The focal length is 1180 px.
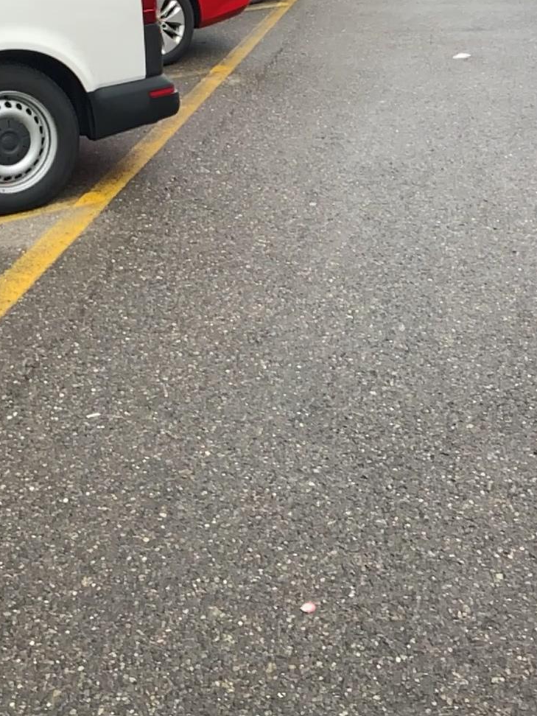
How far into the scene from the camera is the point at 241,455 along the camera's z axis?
3086 mm

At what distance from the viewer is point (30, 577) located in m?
2.65

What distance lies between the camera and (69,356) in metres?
3.69

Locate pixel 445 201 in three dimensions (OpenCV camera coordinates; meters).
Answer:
(0.73, -0.64, 4.79)

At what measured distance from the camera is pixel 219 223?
470 cm

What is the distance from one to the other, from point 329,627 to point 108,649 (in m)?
0.44

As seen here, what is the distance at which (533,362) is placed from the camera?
3529 mm

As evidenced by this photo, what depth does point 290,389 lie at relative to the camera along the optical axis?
3.42 m

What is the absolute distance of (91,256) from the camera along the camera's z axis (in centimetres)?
448

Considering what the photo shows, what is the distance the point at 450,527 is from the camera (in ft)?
9.03

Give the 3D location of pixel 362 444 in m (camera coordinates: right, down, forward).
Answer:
(0.25, 0.22, 3.12)

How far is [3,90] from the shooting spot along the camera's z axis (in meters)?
4.81

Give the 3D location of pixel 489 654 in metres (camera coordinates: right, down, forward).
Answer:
(0.43, 0.57, 2.34)
